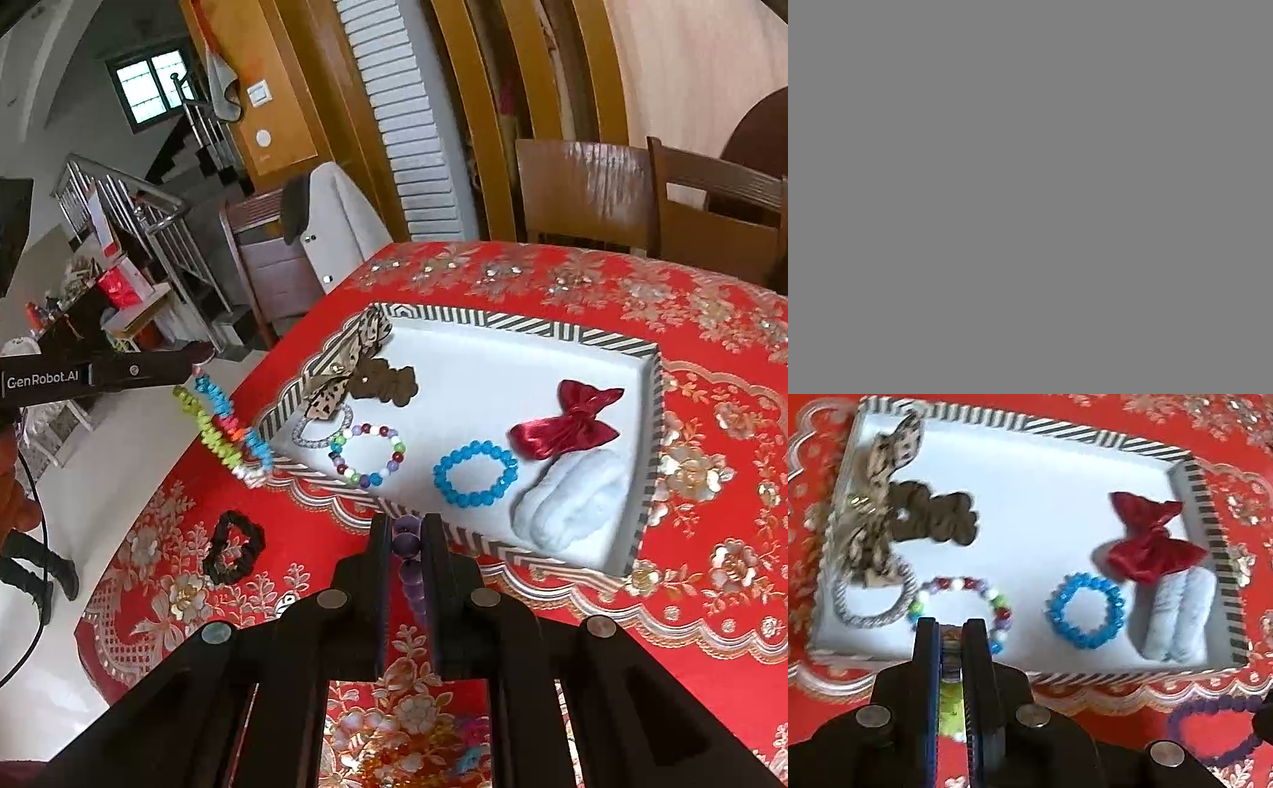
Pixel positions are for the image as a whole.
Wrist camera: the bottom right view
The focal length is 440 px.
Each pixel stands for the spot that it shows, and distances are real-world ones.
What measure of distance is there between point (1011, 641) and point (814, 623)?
138 millimetres

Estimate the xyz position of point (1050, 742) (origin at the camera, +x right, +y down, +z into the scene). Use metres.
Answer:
(0.004, 0.028, 0.078)

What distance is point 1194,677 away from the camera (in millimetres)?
330

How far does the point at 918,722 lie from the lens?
8.2 centimetres

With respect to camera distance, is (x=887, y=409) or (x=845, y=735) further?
(x=887, y=409)

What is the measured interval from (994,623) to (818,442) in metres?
0.22

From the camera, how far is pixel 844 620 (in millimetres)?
277

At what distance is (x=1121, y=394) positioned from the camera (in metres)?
0.49

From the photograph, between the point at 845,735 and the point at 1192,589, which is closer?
the point at 845,735

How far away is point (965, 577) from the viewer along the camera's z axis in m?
0.32

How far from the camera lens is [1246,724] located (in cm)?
34.7

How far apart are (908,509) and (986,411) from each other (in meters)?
0.12

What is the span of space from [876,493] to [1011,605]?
0.13m

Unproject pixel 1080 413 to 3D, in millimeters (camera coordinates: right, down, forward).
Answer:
(60, -191, 449)

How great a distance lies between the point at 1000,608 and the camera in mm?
314

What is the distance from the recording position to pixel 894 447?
29.5cm

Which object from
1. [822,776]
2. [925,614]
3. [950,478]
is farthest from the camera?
[950,478]
